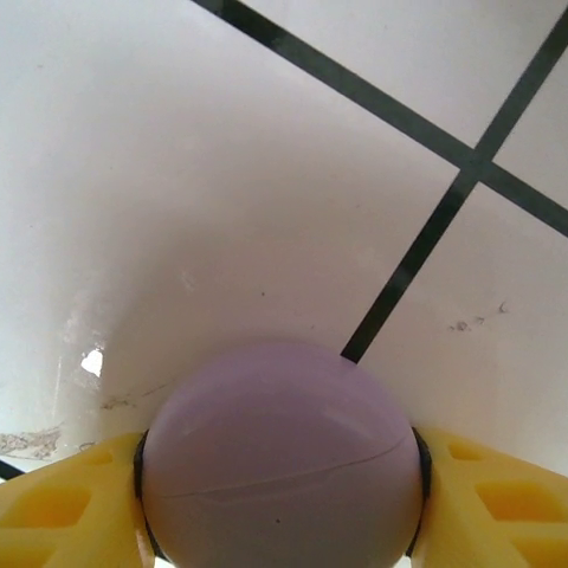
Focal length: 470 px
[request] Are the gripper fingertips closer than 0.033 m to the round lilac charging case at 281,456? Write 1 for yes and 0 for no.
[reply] 1
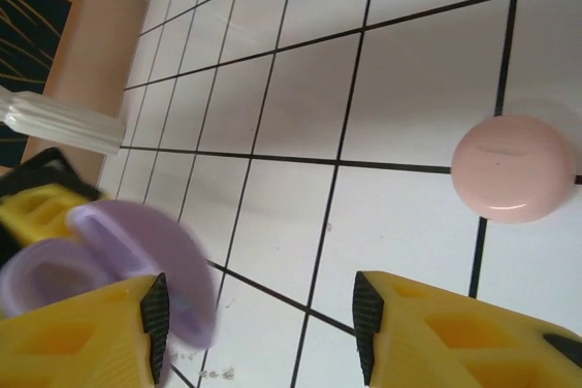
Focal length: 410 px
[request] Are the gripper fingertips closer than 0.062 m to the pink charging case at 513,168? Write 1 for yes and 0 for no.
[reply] 0
